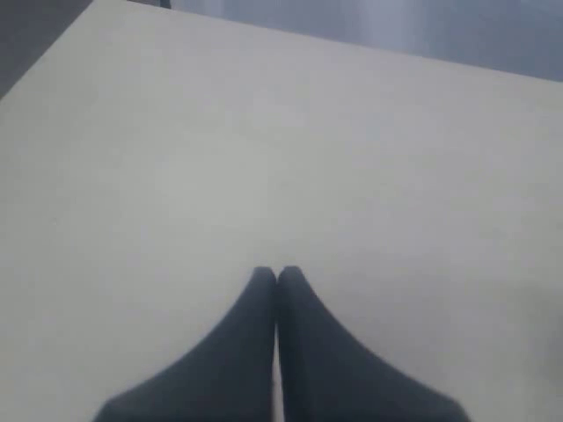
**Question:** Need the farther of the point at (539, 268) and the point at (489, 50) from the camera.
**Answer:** The point at (489, 50) is further away.

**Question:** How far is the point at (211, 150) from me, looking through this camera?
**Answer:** Looks like 43.3 cm.

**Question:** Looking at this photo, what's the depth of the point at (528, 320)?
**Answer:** Roughly 33.2 cm.

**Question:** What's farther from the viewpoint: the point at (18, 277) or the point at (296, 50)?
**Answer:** It's the point at (296, 50).

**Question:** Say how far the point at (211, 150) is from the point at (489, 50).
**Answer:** That's roughly 51.3 cm.

